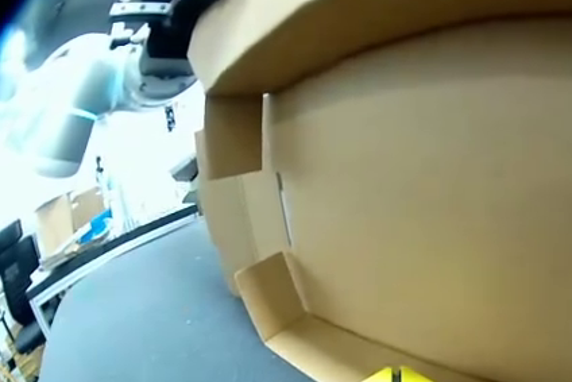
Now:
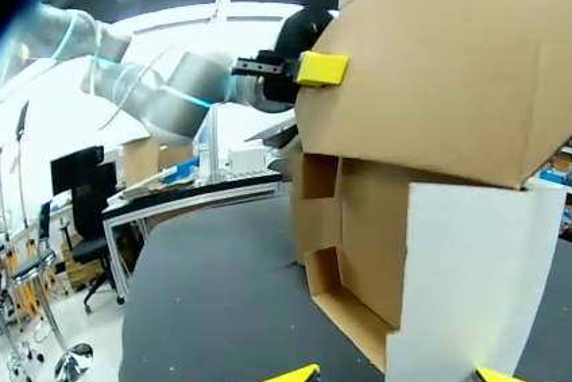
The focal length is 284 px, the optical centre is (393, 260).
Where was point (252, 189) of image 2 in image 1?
[169, 227]
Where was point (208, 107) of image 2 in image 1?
[93, 119]
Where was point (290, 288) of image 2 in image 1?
[229, 335]
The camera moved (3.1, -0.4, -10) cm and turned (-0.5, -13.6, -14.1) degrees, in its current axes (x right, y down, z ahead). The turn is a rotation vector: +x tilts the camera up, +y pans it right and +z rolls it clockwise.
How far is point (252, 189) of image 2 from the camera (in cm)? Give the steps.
Same point in image 1: (169, 227)
Lens distortion: too large to triangulate
Depth ≈ 121.0 cm
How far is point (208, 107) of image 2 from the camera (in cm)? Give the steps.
Same point in image 1: (93, 119)
Lens distortion: too large to triangulate
Depth ≈ 32.5 cm
